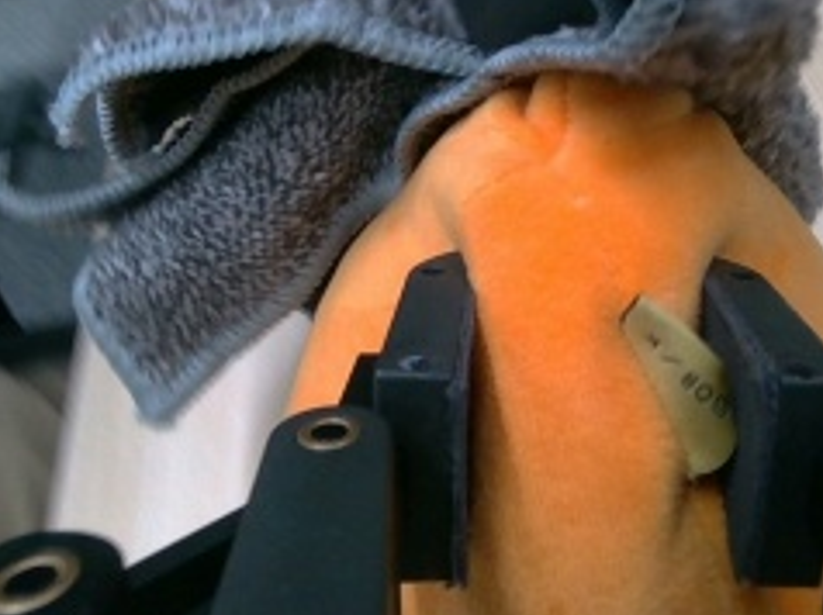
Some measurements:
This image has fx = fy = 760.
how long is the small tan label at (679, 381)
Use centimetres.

1.8 centimetres

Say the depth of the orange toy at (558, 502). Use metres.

0.076 metres

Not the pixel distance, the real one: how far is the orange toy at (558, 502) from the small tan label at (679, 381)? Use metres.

0.018 metres

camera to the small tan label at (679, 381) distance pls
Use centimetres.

8.0 centimetres

